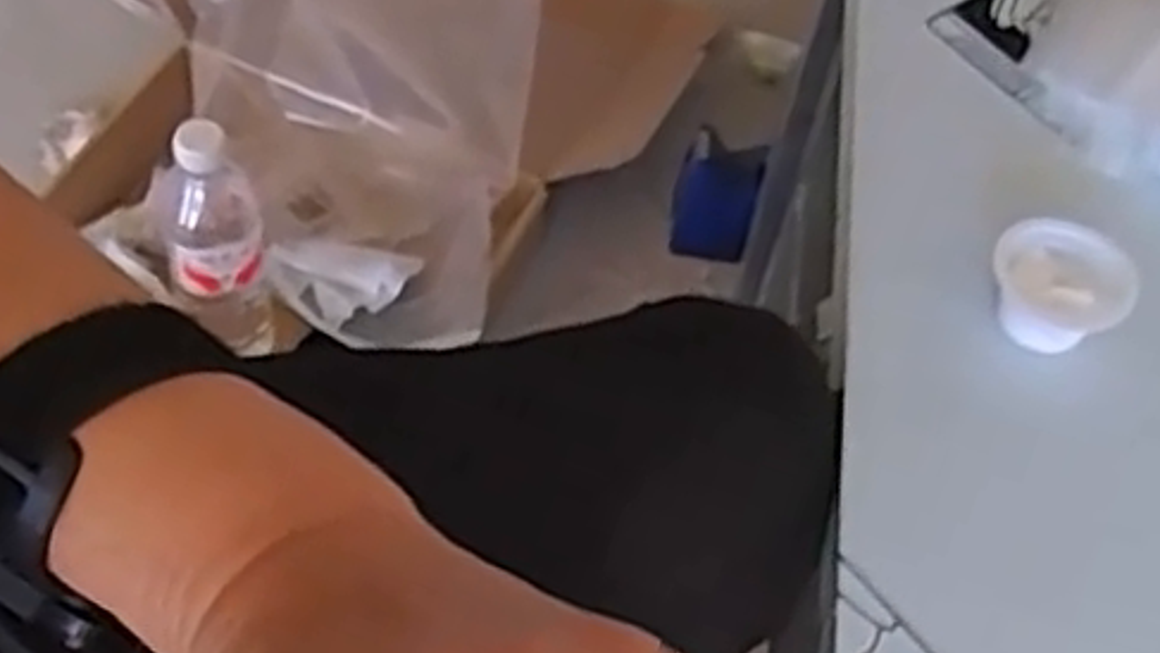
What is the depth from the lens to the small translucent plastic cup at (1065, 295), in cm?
56.1
